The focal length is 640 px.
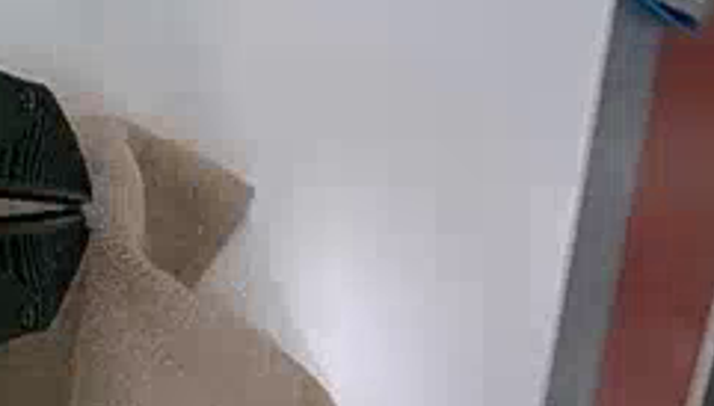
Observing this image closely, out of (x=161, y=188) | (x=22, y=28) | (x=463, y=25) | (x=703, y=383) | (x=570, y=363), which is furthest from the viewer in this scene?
(x=703, y=383)

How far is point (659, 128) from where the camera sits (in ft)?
7.16

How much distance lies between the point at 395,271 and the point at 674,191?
223.7cm

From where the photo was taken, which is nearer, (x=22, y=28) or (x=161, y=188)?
(x=22, y=28)

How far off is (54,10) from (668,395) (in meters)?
3.08

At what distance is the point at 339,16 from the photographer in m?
0.35

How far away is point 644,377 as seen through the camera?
8.619 feet

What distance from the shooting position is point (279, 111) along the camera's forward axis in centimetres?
34.0

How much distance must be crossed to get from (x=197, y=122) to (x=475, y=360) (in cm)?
29.0

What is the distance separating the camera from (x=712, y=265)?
274.4 cm

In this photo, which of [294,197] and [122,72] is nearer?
[122,72]

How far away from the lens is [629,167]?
7.011 feet

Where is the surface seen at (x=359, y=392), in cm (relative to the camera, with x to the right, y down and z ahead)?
(0.1, 12.6, 42.7)

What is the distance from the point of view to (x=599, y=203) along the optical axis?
2075 mm

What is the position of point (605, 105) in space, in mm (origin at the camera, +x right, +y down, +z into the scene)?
(728, -288, 1957)

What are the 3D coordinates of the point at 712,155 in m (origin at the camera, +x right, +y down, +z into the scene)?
(1.306, -0.175, 2.475)

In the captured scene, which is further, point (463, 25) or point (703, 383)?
point (703, 383)

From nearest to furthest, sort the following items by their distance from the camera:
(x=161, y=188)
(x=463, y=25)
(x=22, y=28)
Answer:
(x=22, y=28) → (x=161, y=188) → (x=463, y=25)

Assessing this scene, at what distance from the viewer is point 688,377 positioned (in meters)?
2.92

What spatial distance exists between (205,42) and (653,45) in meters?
2.01

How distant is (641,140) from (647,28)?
359mm

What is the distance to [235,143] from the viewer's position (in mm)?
329

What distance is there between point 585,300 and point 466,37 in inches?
76.98
